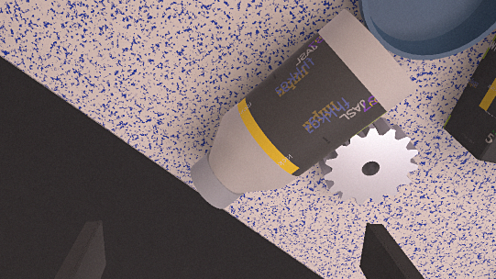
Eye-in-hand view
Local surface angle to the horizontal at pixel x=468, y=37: 83°
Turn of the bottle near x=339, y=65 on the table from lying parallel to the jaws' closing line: 46°
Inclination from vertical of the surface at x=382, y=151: 90°
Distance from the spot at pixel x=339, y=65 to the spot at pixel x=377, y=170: 0.090 m
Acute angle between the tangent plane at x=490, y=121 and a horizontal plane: 90°
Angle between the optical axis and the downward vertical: 30°
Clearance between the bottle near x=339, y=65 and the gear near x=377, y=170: 0.012 m
